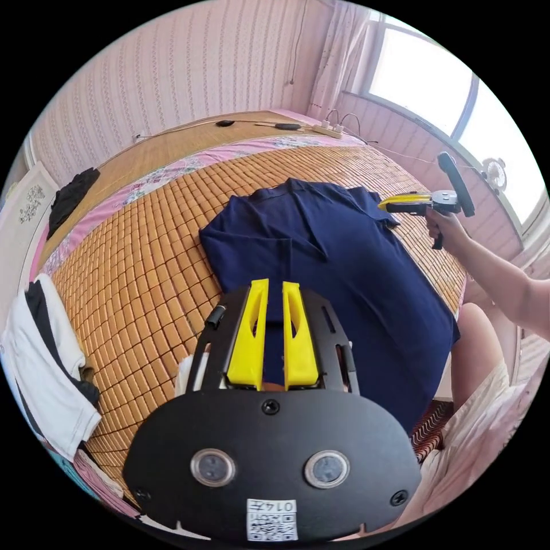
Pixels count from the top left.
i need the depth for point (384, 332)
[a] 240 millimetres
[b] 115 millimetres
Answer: [a] 240 millimetres
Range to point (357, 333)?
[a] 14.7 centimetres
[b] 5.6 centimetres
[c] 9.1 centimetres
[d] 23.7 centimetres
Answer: [d] 23.7 centimetres
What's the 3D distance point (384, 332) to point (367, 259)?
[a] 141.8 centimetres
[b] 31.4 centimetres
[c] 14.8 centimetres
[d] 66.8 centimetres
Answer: [c] 14.8 centimetres
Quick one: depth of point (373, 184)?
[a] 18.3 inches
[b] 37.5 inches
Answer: [a] 18.3 inches
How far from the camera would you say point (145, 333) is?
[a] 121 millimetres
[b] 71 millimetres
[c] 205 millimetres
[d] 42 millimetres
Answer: [c] 205 millimetres
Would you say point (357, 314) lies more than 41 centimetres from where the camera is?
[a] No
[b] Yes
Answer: [a] No
